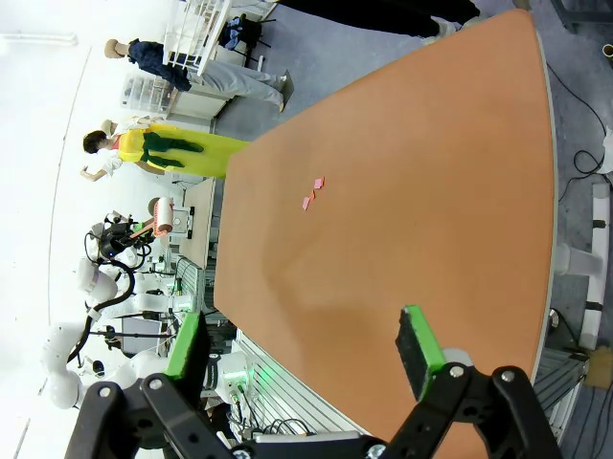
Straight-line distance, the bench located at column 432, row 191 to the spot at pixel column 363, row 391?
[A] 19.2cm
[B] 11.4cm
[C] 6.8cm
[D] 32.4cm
[D]
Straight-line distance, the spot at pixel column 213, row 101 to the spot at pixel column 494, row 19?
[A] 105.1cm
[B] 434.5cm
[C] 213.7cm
[B]
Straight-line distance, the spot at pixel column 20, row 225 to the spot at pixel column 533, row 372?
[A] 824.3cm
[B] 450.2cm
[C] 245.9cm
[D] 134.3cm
[B]
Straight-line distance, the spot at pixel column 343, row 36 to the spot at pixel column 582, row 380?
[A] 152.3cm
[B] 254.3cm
[B]
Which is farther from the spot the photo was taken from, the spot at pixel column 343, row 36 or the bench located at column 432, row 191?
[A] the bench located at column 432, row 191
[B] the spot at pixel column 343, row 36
[B]
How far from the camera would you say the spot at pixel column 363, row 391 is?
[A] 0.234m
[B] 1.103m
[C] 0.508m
[C]
